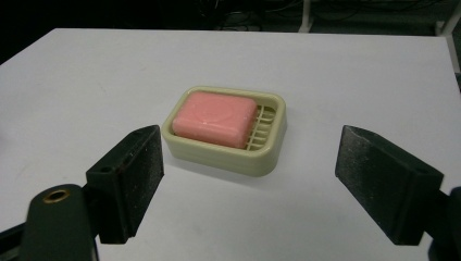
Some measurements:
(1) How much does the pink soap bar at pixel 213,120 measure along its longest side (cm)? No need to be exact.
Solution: around 8 cm
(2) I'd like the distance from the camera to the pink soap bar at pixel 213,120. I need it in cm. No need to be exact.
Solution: around 23 cm
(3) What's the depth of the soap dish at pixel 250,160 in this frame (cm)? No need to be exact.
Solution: around 21 cm
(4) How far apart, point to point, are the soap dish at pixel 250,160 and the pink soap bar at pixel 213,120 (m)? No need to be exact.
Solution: around 0.05 m
